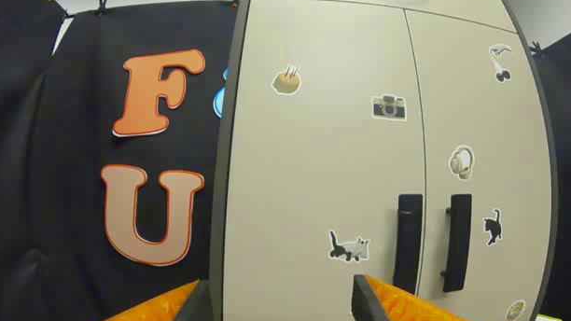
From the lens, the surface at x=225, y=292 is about 33 centimeters away.
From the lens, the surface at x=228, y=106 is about 38 centimeters away.
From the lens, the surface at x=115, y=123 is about 79 centimeters away.
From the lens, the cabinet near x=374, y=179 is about 36 centimeters away.
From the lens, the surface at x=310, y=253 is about 35 centimeters away.
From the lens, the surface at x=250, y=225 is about 35 centimeters away.
